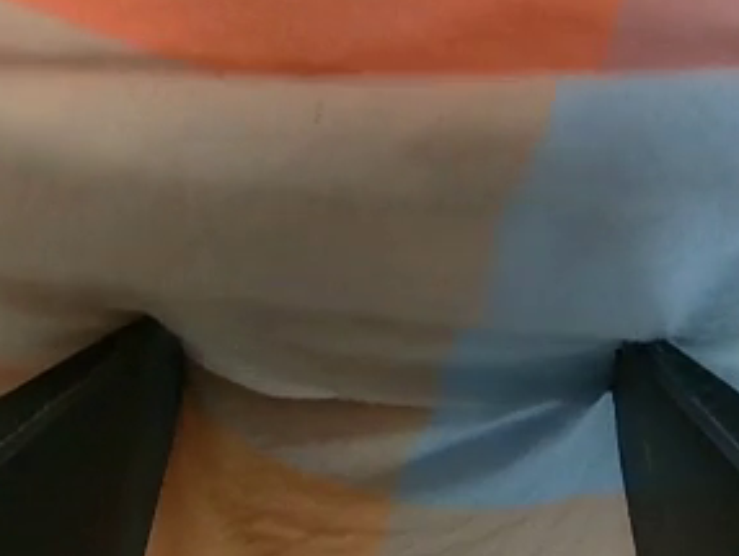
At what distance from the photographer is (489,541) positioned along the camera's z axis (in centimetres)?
15.3

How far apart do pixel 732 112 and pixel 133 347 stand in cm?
8.2

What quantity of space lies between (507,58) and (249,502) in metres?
0.076

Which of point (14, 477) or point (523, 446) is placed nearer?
point (14, 477)

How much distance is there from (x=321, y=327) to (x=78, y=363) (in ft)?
0.103

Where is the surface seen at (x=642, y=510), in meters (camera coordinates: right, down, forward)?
(0.035, 0.029, 0.128)

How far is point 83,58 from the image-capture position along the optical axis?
0.128m

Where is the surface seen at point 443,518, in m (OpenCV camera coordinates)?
(0.011, 0.036, 0.153)

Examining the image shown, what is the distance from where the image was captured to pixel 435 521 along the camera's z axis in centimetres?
15.3

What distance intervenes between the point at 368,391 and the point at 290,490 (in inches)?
0.85

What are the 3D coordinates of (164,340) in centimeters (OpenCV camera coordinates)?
(-2.8, 0.8, 14.3)

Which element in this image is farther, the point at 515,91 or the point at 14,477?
the point at 515,91

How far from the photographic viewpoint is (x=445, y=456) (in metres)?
0.148

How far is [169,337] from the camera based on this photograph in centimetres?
14.5

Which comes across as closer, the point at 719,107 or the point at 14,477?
the point at 14,477

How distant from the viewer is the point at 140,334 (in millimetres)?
138

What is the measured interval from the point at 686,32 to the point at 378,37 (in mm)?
39

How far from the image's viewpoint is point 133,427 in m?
0.129

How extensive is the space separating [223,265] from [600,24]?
57mm

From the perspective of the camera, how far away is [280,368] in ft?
0.463

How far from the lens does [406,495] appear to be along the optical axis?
0.496 ft
